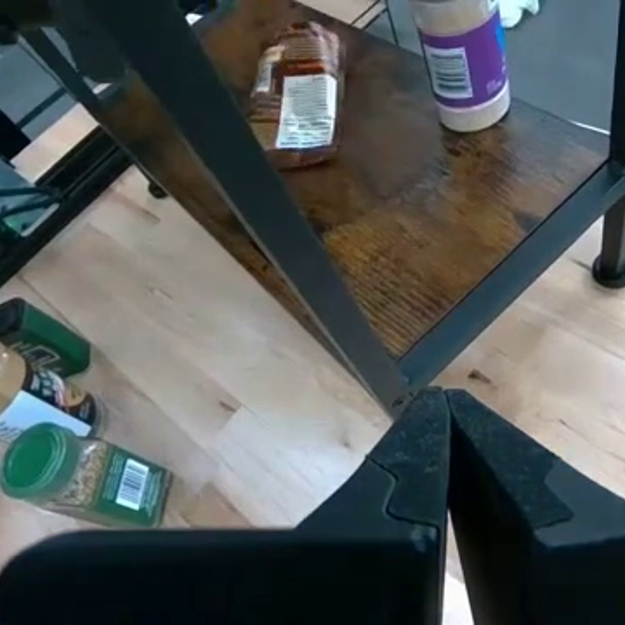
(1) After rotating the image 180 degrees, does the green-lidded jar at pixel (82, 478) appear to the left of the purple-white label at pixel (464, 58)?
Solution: No.
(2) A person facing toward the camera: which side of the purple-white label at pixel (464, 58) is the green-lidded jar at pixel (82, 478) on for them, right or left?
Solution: Right.
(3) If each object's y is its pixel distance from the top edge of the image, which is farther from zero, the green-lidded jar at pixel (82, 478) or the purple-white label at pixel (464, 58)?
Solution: The green-lidded jar.
